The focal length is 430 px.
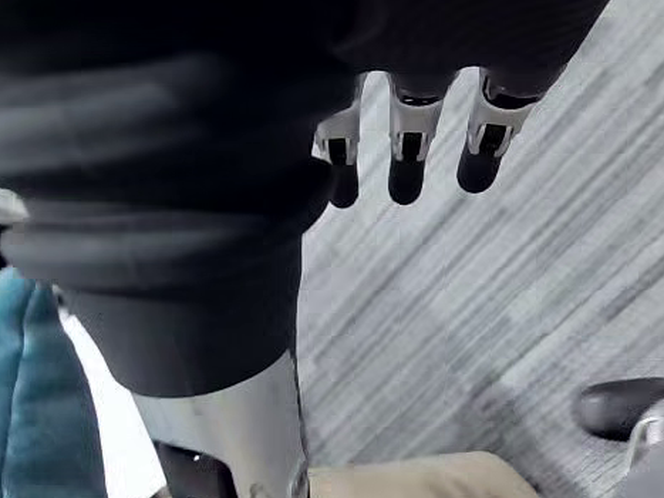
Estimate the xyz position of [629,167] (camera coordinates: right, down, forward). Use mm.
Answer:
(373, -102, 540)

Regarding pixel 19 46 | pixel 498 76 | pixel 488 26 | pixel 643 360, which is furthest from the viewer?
pixel 643 360

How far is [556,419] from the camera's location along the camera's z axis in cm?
50.6

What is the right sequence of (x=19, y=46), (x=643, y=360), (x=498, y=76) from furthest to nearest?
(x=643, y=360) → (x=498, y=76) → (x=19, y=46)

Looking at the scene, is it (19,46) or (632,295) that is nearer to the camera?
(19,46)

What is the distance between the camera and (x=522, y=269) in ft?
1.90

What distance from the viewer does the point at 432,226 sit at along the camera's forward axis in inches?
26.78

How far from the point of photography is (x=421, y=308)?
0.65 metres

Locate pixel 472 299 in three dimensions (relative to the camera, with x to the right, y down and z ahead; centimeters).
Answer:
(20.2, 7.3, 60.7)

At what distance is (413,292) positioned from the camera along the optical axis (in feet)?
2.19

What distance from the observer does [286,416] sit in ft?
0.22

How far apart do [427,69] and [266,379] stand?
0.06m

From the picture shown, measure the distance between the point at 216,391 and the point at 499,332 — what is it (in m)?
0.58

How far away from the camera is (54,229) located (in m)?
0.05

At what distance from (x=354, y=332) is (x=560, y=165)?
0.39 metres

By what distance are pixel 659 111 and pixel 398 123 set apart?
0.56 meters

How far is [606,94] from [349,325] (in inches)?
19.49

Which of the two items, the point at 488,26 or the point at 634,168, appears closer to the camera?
the point at 488,26

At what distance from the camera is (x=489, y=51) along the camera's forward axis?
0.242ft

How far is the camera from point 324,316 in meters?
0.77

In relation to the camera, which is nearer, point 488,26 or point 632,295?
point 488,26

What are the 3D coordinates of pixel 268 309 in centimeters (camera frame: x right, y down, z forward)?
(-0.9, 0.9, 6.0)

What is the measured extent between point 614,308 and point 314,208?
0.57 meters
